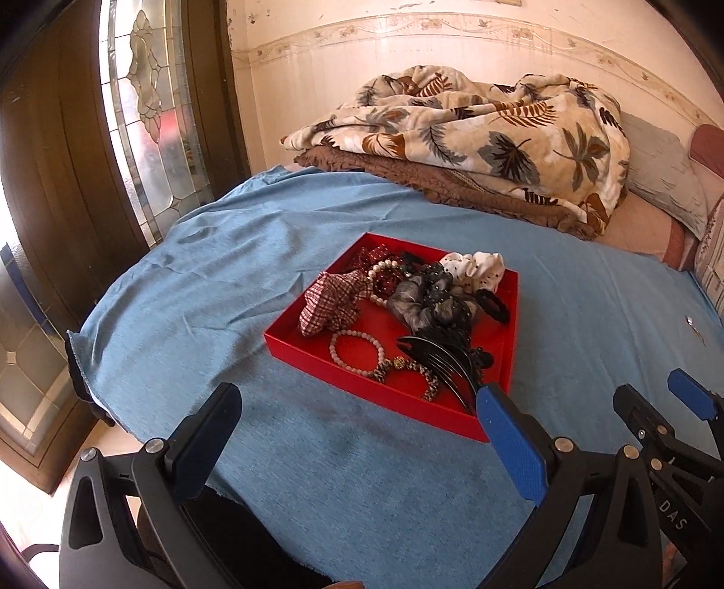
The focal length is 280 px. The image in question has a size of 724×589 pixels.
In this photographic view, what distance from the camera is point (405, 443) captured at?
214 mm

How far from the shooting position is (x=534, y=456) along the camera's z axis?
0.197ft

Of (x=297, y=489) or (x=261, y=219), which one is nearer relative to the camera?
(x=297, y=489)

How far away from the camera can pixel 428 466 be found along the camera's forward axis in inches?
7.76

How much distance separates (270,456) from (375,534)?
0.111 m

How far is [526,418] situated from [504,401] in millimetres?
13

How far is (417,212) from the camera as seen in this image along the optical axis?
0.552m

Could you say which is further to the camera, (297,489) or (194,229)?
(194,229)

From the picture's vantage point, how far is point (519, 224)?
0.523 m

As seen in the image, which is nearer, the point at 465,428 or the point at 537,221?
the point at 465,428

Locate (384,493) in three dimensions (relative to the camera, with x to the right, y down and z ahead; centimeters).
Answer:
(1.9, 15.0, 18.4)

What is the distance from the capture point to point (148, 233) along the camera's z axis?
76.3 centimetres

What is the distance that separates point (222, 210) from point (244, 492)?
64.0 cm

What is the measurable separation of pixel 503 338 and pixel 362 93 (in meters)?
0.840

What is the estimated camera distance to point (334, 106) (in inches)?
34.24

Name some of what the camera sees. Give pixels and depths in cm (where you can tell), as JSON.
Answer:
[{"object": "stained-glass door", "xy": [144, 118]}, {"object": "plaid scrunchie", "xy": [332, 301], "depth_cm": 27.5}, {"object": "black comb", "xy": [434, 366], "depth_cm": 25.4}, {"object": "blue bedspread", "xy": [226, 281], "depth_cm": 39.7}, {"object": "red tray", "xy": [316, 357]}]

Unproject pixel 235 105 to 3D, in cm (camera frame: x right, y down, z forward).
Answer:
(-53.6, -85.3, 87.8)

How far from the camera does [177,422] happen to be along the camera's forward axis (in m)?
0.228
